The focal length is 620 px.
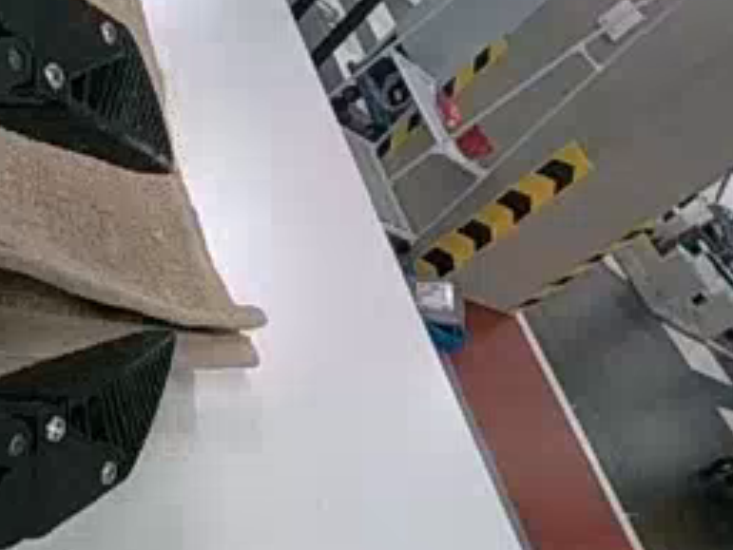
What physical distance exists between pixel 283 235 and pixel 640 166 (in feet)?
7.205

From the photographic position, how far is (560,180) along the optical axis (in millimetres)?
2181

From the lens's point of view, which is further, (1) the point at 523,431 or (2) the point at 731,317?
(2) the point at 731,317

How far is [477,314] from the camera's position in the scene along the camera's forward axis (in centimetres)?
287.0

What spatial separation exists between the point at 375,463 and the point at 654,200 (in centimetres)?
252.0

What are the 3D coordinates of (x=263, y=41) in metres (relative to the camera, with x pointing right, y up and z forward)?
(-0.093, 0.213, 0.557)

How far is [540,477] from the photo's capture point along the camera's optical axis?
237.7cm

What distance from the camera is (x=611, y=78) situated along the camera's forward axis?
82.56 inches

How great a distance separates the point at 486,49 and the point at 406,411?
2396 mm

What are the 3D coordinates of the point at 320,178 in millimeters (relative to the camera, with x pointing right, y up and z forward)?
(-35, 75, 477)

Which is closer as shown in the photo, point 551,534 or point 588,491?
point 551,534

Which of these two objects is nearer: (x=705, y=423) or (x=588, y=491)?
(x=588, y=491)

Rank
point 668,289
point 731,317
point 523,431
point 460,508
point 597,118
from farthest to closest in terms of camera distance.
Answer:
point 731,317 → point 668,289 → point 523,431 → point 597,118 → point 460,508

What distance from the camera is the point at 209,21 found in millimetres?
503

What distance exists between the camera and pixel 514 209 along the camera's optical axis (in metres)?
2.274

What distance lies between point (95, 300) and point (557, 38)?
7.809ft

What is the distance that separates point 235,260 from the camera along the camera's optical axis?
344 millimetres

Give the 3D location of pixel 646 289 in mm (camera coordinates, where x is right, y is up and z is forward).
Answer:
(2899, -147, 6299)

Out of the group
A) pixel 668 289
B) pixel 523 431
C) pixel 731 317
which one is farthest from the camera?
pixel 731 317

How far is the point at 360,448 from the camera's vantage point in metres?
0.327

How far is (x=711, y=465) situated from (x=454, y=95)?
3150mm

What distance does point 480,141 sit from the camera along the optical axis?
7.228ft

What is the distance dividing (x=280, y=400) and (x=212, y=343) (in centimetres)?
5.2
